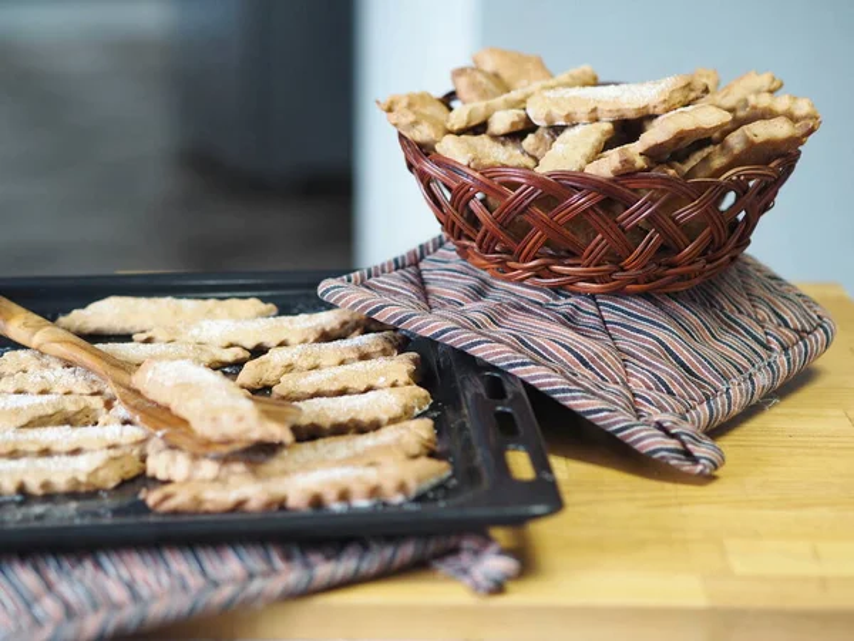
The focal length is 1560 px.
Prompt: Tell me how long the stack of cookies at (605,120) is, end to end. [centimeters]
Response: 21.0 cm.

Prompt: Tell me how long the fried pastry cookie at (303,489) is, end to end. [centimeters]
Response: 12.1 cm.

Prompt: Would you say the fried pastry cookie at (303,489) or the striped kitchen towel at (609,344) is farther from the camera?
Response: The striped kitchen towel.

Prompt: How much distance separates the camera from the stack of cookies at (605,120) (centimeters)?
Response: 73.6 cm.

